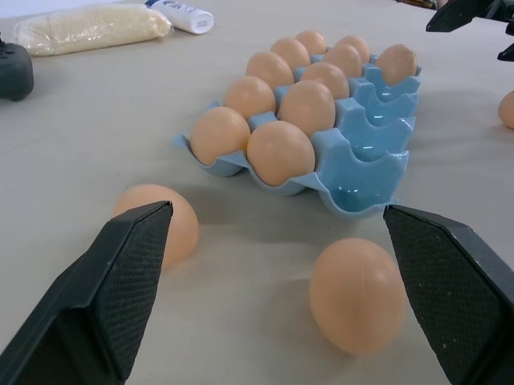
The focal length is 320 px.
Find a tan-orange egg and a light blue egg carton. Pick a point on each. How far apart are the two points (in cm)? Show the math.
Tan-orange egg: at (307, 106), depth ≈ 21.4 cm
Light blue egg carton: at (361, 176), depth ≈ 20.1 cm
Difference in the image plane ≈ 5.8 cm
Depth difference = 21.4 - 20.1 = 1.3 cm
Total distance = √(difference in the image plane² + depth difference²) = √(5.8² + 1.3²) = 5.9 cm
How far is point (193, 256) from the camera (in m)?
0.172
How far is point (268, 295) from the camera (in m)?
0.153
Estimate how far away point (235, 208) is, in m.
0.204
